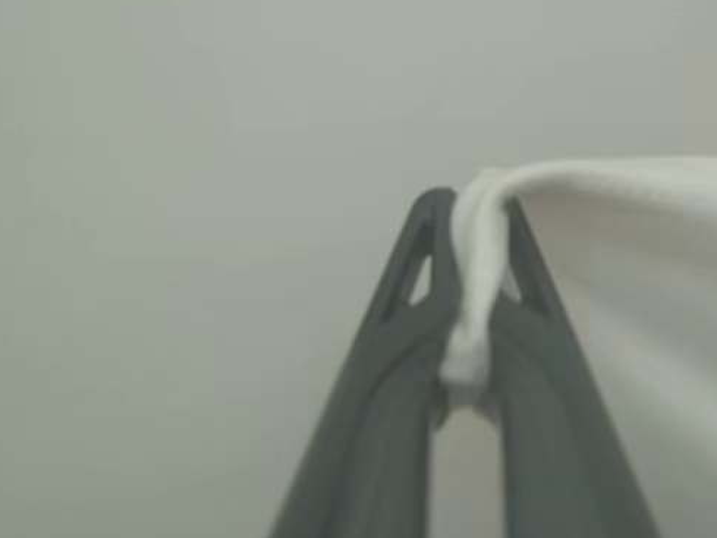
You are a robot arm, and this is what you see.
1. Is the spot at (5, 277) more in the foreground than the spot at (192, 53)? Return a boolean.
false
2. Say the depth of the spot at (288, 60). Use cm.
From the lens, the spot at (288, 60) is about 41.9 cm away.
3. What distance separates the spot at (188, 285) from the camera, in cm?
From the viewpoint of this photo, the spot at (188, 285) is 48.0 cm away.
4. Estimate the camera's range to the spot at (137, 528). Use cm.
The z-distance from the camera to the spot at (137, 528) is 55.1 cm.
